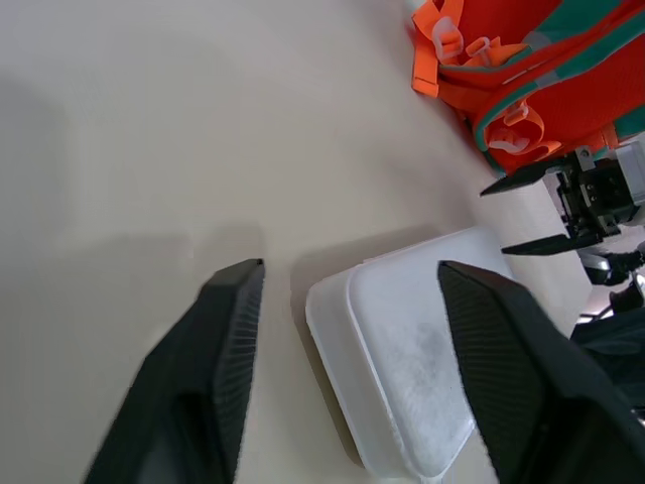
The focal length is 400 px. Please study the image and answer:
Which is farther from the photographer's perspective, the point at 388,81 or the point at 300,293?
the point at 388,81

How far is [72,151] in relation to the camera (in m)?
0.136

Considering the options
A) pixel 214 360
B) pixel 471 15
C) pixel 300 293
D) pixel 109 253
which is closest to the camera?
pixel 214 360

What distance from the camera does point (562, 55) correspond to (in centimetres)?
34.5

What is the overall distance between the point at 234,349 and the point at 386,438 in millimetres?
105

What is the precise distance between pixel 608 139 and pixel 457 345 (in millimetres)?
446

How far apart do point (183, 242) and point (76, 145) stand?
0.164 feet

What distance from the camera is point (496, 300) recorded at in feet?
0.241

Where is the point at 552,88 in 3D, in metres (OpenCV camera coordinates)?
(0.236, -0.160, 0.401)

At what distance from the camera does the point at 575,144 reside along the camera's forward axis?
43.4 centimetres

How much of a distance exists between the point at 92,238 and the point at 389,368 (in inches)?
4.55

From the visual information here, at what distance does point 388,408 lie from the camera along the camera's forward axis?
5.85 inches

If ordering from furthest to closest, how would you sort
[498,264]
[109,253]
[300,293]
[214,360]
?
[498,264]
[300,293]
[109,253]
[214,360]

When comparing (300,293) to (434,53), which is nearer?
(300,293)

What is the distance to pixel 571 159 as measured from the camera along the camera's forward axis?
314mm

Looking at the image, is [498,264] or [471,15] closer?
[498,264]

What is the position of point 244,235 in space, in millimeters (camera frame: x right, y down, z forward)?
(-35, -4, 179)

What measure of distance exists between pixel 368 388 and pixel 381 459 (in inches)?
1.14

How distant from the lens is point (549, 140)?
0.435 meters

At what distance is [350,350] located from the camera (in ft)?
0.511

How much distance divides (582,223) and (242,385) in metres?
0.329

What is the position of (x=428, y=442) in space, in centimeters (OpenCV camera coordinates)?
(4.1, 7.5, 15.0)

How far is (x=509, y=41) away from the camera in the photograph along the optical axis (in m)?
0.400
